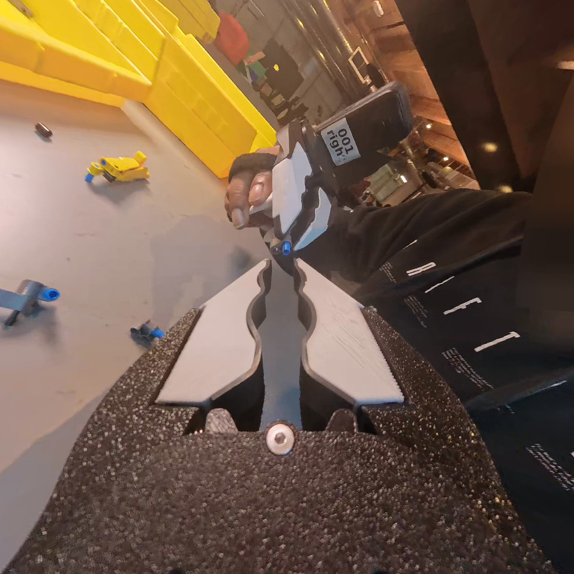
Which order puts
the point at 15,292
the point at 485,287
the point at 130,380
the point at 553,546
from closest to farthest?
the point at 130,380, the point at 15,292, the point at 553,546, the point at 485,287

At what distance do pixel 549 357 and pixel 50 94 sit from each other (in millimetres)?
505

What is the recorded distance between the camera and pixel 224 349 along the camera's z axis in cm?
7.8

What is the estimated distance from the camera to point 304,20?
13.615 ft

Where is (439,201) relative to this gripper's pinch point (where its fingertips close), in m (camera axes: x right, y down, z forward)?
(0.221, -0.110, 0.197)

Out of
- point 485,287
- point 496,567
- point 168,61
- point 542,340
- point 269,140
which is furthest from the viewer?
point 269,140

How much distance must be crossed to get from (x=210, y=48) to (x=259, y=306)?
143.6cm

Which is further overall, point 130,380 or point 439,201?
point 439,201

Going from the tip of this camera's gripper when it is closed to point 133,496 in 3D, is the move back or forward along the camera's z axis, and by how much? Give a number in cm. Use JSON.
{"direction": "back", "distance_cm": 10.9}

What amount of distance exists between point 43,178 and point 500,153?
5295 millimetres

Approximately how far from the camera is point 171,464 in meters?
0.048

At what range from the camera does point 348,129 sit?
0.760ft

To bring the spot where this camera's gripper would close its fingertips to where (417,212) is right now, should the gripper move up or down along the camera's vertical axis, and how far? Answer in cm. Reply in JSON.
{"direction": "up", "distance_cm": 9.9}

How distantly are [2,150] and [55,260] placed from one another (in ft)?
0.322

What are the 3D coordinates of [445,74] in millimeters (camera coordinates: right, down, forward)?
(2146, -2875, 3264)

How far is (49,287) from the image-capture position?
131mm

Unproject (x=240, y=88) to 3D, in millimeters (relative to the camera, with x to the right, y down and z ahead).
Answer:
(-203, -861, 1043)

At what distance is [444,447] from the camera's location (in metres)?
0.055

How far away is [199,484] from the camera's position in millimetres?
45

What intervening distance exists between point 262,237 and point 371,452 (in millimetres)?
379

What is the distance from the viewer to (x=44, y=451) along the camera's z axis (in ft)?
0.342

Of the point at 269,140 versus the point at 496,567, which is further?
the point at 269,140

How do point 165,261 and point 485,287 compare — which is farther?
point 485,287

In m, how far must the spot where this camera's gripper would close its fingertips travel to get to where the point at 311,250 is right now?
0.280

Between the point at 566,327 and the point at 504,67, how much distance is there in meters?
4.502

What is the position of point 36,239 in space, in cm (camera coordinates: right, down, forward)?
(-15.8, -3.0, 15.2)

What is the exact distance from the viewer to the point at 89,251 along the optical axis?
6.80 inches
